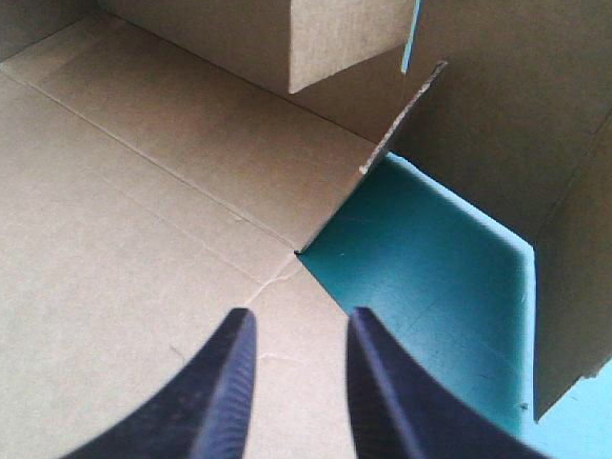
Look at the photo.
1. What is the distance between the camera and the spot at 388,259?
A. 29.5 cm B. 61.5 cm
A
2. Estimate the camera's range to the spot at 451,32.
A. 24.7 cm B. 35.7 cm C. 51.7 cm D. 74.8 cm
A
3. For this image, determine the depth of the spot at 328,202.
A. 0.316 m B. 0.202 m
A
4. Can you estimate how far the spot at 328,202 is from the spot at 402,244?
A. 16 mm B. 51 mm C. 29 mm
B
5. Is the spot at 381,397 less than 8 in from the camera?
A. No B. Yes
B
